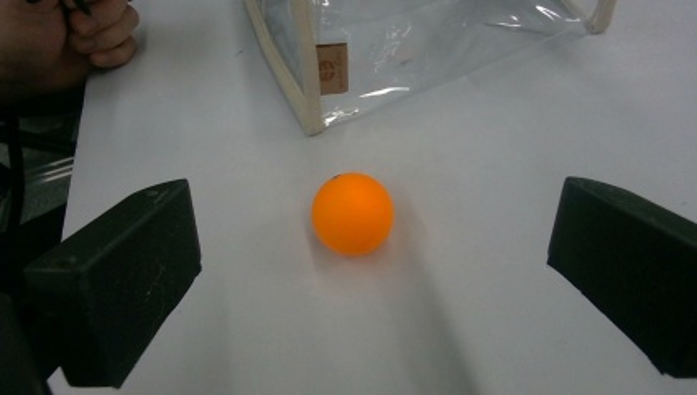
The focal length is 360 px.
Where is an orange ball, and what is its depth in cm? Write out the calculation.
Location: (352, 204)
Endpoints: (352, 173), (352, 255)
Span in the image = 255 - 173 = 82 px
Physical span ≈ 3.9 cm
Depth = focal length × physical span / span in the image = 360 × 3.9 / 82 = 17.1 cm
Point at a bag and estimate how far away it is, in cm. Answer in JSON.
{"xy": [357, 53], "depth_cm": 28.3}
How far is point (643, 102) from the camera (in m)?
0.221
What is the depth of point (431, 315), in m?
0.164
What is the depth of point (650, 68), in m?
0.237
